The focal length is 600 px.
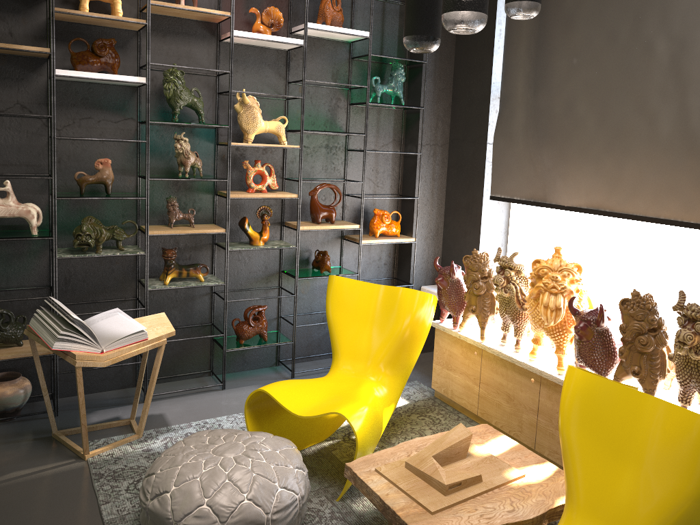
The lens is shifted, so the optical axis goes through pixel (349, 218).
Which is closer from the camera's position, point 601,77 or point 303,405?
point 303,405

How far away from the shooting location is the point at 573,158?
370cm

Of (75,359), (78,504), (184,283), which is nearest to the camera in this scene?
(78,504)

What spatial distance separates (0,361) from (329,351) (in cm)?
224

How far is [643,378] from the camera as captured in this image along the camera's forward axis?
8.68ft

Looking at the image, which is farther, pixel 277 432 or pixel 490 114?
pixel 490 114

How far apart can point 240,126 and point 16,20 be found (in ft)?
4.53

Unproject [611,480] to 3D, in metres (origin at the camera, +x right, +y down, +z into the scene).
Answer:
(0.86, 0.86, 1.99)

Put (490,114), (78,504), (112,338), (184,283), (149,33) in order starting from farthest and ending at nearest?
(490,114) → (184,283) → (149,33) → (112,338) → (78,504)

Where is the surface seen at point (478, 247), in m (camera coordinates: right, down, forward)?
(0.96, 0.22, 4.49)

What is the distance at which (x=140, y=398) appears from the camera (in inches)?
150

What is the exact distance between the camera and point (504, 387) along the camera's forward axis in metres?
3.42

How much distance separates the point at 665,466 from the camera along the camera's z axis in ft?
6.11

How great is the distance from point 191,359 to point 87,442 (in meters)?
1.14

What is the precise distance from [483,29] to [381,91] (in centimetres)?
87

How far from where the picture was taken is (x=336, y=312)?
344 cm

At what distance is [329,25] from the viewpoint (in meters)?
4.18

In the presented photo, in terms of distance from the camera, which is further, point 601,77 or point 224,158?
point 224,158

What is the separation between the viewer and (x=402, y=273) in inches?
191

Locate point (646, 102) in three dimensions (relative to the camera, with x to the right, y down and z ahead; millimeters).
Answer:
(1619, -637, 3304)

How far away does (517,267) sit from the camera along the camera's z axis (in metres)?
3.29

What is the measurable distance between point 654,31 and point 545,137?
88 cm

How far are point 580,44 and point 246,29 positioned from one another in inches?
83.8
